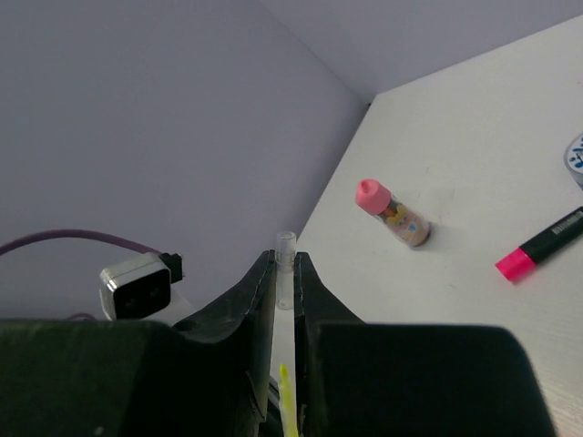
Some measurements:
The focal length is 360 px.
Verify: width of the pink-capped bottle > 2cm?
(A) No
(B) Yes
(B)
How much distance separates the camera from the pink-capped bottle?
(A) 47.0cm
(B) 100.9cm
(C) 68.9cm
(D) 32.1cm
(A)
